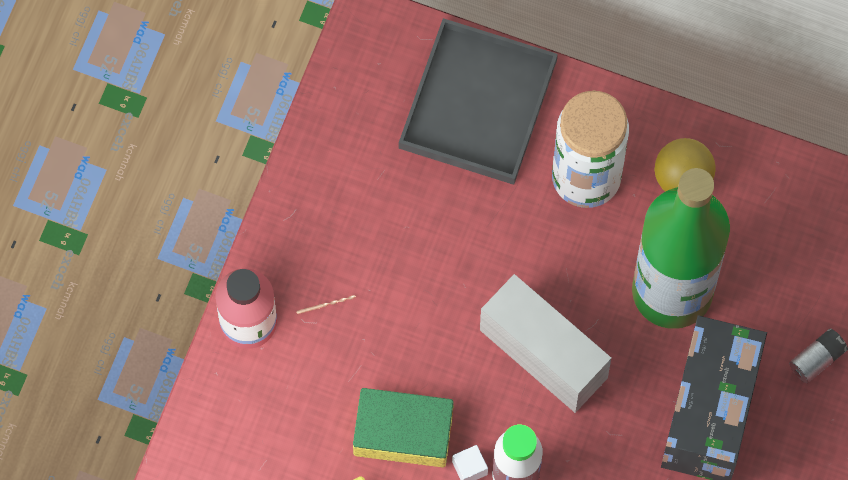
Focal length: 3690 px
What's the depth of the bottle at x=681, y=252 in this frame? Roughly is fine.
Roughly 11 feet.
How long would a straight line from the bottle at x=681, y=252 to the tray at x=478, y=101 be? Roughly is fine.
Roughly 1 foot.
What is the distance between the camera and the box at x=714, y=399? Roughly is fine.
Roughly 11 feet.
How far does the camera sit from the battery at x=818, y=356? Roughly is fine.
Roughly 11 feet.
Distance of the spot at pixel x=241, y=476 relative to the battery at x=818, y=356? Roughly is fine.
Roughly 2 feet.
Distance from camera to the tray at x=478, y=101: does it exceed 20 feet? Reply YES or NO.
NO.
